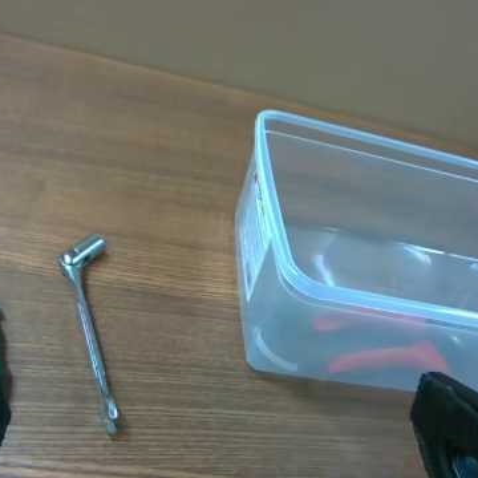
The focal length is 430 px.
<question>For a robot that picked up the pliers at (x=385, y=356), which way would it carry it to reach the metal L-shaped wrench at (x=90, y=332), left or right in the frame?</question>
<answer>left</answer>
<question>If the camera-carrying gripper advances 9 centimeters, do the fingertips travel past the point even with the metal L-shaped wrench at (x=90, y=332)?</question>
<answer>no</answer>
